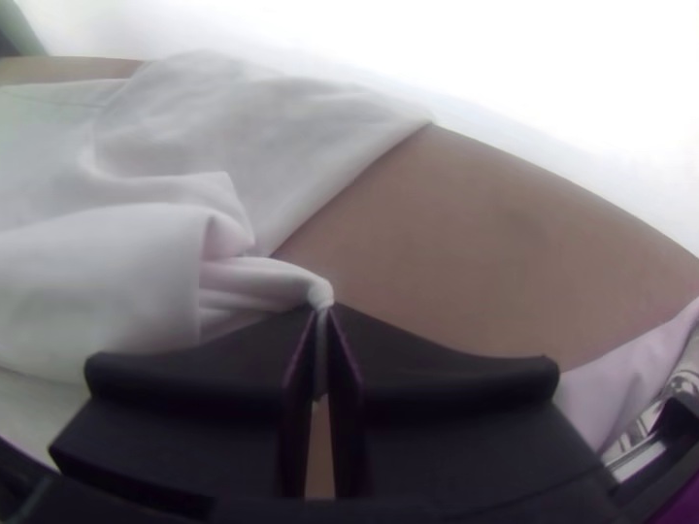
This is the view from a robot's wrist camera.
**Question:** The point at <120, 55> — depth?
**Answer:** 20.3 cm

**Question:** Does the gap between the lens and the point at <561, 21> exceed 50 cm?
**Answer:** no

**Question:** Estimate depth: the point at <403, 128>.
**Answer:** 15.7 cm

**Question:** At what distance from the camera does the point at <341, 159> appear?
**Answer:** 14.0 cm

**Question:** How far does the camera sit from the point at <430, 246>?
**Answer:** 14.8 cm

